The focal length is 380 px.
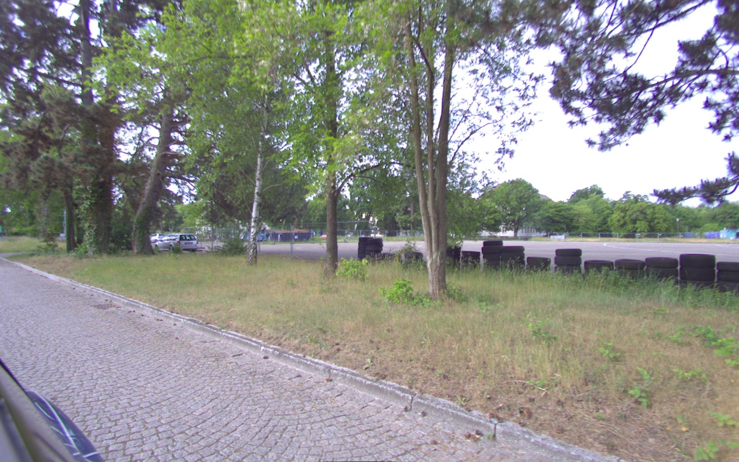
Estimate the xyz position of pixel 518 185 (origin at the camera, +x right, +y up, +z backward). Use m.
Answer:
(2.57, 0.71, -6.38)

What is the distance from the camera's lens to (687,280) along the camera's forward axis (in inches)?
323

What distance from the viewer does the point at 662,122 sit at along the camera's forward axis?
7227mm

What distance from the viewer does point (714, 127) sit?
6889 millimetres

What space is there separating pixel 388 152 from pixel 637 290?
5827mm

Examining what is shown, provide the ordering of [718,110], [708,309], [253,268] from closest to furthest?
[708,309]
[718,110]
[253,268]

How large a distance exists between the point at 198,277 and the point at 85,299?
262 centimetres

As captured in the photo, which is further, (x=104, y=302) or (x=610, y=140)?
(x=104, y=302)

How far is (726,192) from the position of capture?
22.7 ft

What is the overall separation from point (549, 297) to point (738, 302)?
3073 millimetres

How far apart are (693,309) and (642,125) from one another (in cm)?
319

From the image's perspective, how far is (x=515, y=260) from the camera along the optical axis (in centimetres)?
1073

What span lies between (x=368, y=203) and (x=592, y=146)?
512 cm

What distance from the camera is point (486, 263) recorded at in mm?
10302

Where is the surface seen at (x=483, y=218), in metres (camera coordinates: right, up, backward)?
(3.44, 0.30, -11.02)

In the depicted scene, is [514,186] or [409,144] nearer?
[514,186]

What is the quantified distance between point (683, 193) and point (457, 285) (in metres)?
4.77

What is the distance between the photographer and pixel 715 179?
685 cm

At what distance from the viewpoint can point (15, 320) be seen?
6.83 metres

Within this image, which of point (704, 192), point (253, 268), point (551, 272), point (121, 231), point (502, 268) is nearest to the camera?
point (704, 192)

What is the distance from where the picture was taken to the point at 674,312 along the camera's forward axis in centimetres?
572

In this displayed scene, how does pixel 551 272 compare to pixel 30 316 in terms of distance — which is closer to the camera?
pixel 30 316

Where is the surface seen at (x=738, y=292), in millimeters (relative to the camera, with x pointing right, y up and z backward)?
(6395, -1035, -6561)
